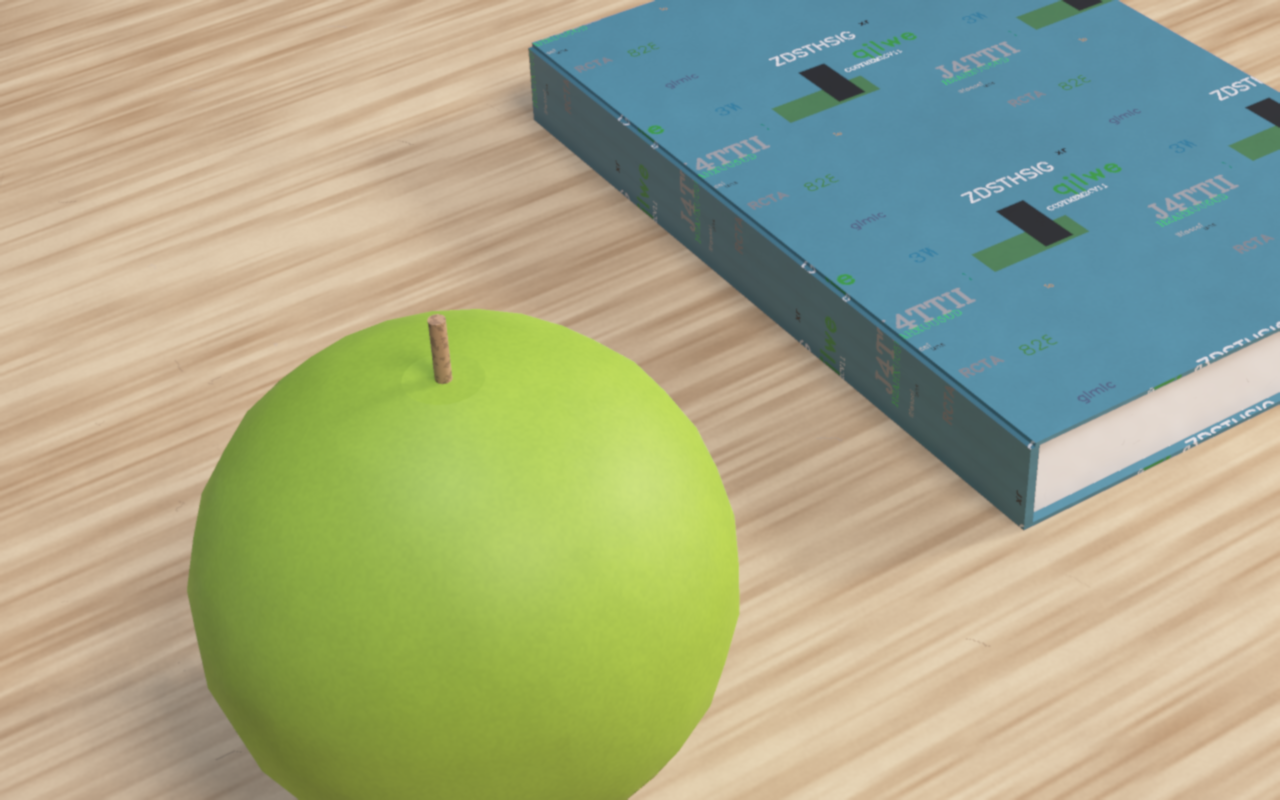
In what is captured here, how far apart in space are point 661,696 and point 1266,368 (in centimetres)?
16.0

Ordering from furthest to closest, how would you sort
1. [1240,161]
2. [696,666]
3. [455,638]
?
[1240,161]
[696,666]
[455,638]

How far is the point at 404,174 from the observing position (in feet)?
1.624

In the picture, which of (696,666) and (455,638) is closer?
(455,638)

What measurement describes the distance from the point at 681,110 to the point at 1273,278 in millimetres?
128

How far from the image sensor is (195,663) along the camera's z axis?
37.8 cm

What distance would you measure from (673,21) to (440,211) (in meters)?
0.070

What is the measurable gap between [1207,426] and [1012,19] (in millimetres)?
125

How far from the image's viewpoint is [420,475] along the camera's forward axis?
30.1 centimetres

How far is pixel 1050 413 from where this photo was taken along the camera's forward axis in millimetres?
390

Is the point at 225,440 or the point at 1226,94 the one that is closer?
the point at 225,440

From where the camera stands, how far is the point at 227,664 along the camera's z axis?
1.026ft

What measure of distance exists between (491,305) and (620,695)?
163 mm

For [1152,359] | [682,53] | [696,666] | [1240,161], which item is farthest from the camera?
[682,53]

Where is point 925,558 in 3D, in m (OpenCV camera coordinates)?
(0.050, 0.028, 0.391)

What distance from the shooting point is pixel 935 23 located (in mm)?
499

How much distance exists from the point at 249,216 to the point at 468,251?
0.166 feet

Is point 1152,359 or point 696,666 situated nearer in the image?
point 696,666

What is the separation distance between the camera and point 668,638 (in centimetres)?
31.0

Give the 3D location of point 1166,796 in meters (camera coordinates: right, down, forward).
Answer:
(0.081, 0.061, 0.347)

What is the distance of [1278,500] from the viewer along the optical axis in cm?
40.0

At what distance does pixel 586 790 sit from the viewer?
12.35 inches

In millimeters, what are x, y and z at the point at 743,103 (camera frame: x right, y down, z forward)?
(22, -62, 475)
